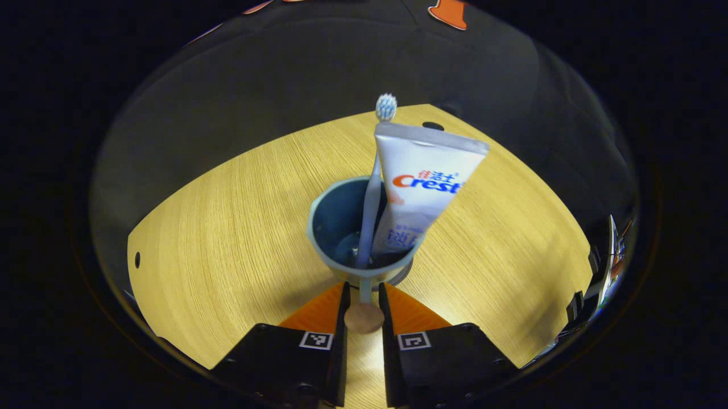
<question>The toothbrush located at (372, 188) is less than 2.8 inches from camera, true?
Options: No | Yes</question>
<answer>No</answer>
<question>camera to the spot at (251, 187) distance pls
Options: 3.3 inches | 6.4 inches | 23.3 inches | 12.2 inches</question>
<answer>12.2 inches</answer>
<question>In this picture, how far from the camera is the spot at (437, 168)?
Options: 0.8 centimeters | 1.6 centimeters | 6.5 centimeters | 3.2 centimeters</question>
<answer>6.5 centimeters</answer>
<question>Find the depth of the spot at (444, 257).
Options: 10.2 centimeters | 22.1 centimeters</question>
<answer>22.1 centimeters</answer>
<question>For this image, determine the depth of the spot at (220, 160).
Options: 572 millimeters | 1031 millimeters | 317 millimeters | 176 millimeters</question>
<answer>317 millimeters</answer>
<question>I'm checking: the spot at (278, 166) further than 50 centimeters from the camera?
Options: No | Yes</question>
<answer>No</answer>
